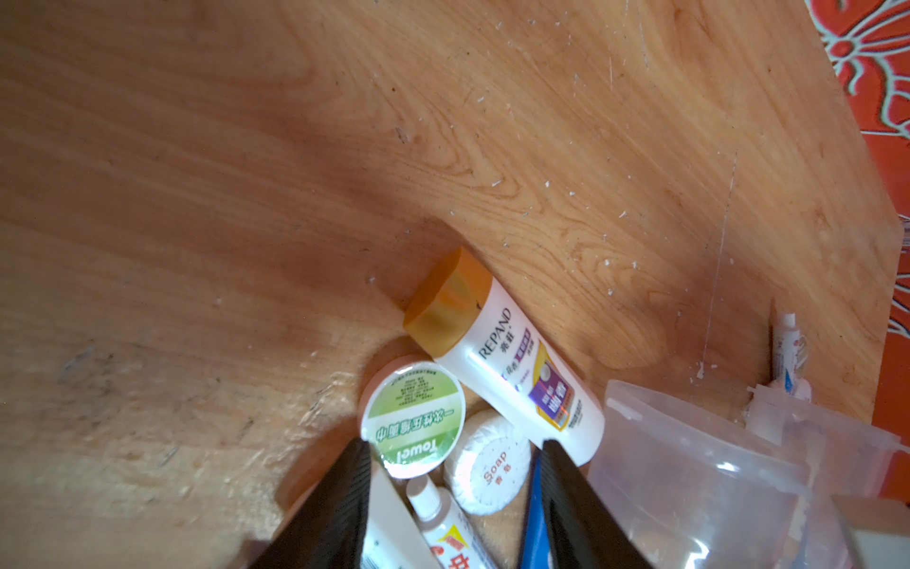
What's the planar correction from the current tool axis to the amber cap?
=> Left by 0.4 centimeters / up by 2.7 centimeters.
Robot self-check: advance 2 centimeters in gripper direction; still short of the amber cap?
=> Yes.
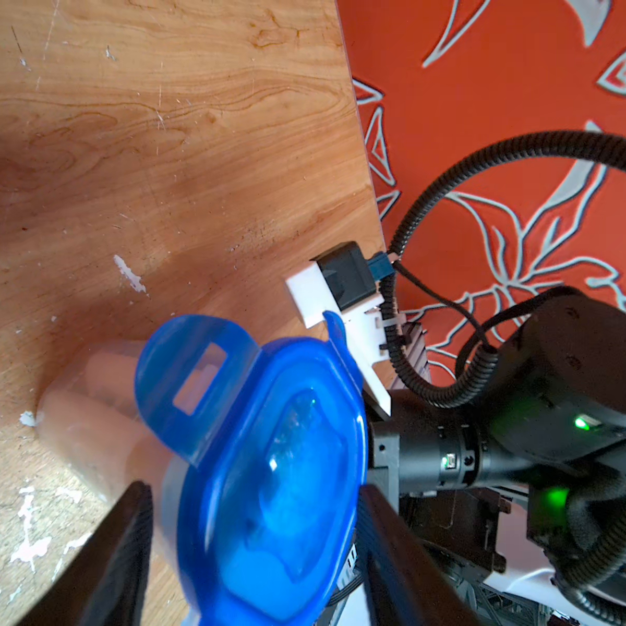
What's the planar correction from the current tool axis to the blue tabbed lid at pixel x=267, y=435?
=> Right by 0.2 centimeters / up by 1.8 centimeters.
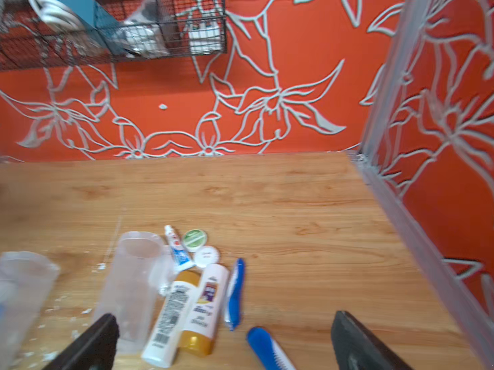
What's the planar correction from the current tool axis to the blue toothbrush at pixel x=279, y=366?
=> Right by 6.3 centimeters / down by 20.6 centimeters.
